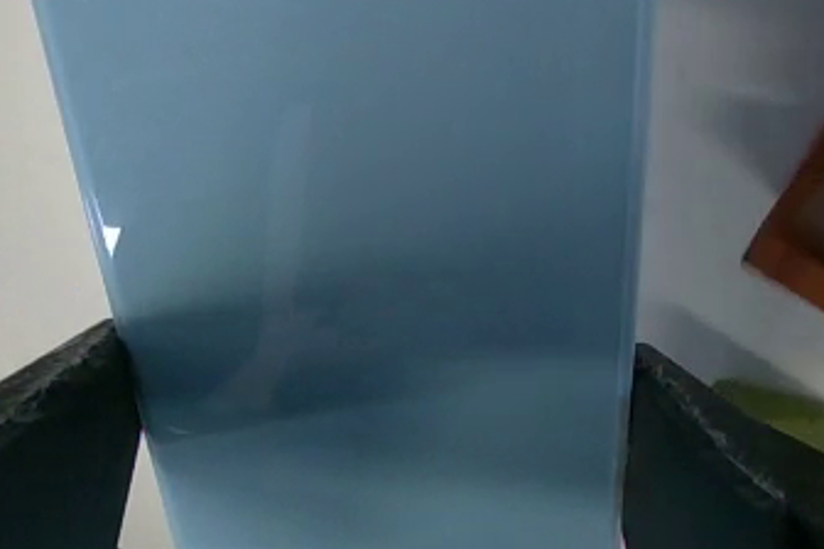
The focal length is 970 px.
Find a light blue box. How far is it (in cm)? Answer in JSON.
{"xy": [369, 189], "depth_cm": 11.4}
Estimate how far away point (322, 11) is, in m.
0.103
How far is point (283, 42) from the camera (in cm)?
10.5
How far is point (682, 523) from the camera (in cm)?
10.7
